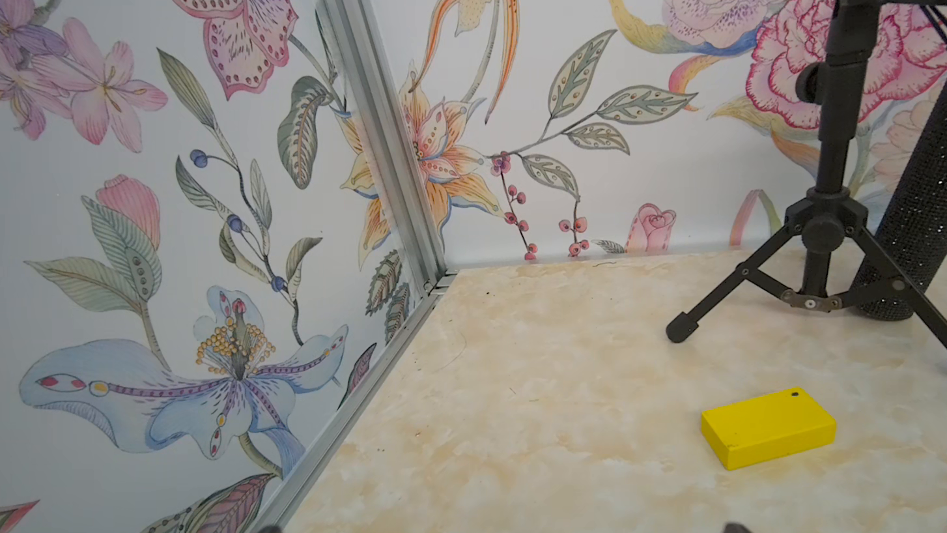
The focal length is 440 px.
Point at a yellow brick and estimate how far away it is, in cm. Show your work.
Location: (770, 427)
Endpoints: (708, 443), (827, 412)
Apparent span = sqrt((827 - 708)^2 + (443 - 412)^2) = 123 px
Actual span ≈ 6.6 cm
Depth = focal length * actual span / apparent span = 440 * 6.6 / 123 = 23.6 cm
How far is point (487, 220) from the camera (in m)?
0.551
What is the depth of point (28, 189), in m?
0.239
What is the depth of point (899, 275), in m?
0.262
